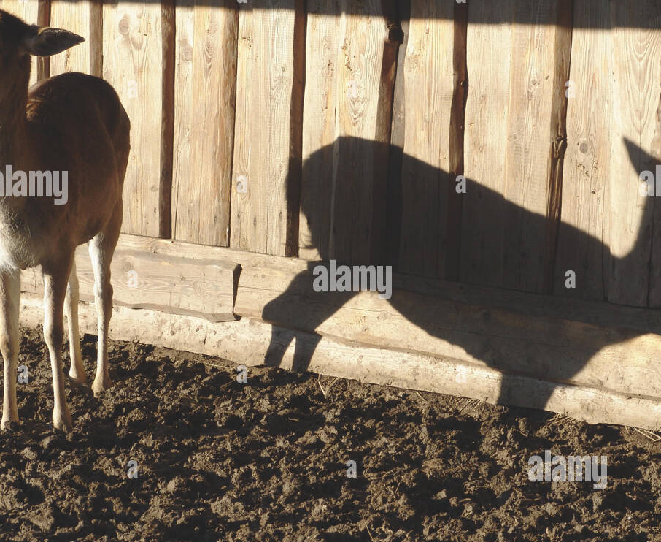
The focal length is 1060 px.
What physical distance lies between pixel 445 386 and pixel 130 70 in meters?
2.98

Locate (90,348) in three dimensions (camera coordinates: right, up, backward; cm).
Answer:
(-163, -53, -728)

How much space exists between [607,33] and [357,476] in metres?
2.72

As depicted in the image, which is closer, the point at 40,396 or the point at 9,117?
the point at 9,117

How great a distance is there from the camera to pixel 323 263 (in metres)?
6.76

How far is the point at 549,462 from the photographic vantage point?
18.4ft

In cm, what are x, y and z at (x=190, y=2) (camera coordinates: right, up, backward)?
(-90, 172, -692)

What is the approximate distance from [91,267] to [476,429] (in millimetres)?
3040

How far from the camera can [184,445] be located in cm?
578

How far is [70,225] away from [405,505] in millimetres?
2369

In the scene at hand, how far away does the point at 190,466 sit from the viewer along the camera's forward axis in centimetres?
554

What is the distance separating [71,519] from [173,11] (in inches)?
138

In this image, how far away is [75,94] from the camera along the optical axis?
20.9 ft

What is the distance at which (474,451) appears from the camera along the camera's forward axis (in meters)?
5.77

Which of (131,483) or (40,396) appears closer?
(131,483)

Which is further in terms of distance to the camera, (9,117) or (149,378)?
(149,378)

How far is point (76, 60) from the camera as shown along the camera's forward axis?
7.39 metres

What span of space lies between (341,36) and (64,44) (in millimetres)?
1804

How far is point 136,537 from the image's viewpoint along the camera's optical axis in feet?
15.6

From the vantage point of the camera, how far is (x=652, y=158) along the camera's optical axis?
5.76m

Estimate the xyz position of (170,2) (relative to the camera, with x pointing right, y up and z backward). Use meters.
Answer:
(-1.03, 1.73, -6.98)
